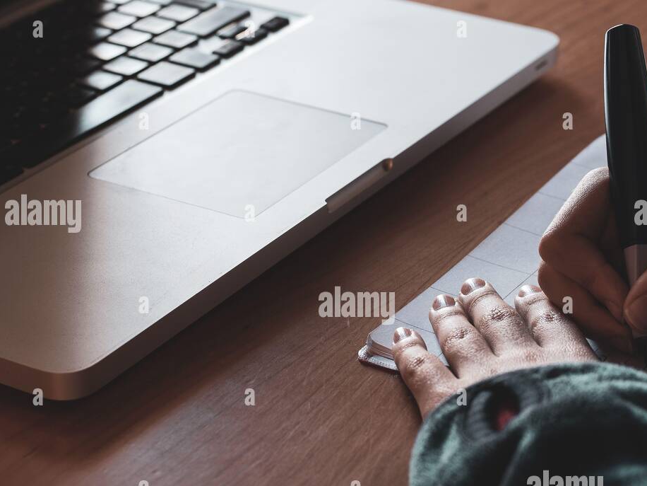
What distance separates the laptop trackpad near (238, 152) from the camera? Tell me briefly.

Close to 59.6 centimetres.

